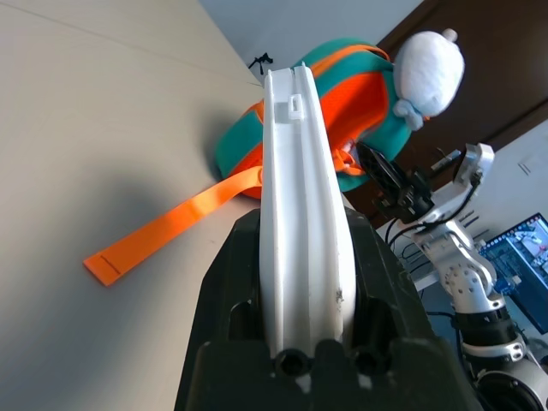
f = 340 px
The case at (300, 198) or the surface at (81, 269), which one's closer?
case at (300, 198)
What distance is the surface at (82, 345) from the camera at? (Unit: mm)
208
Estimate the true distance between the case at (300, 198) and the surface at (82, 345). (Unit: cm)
19.2
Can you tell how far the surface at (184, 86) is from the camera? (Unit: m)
0.523
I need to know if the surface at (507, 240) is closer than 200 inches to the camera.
Yes
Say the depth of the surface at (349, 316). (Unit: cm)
7.9
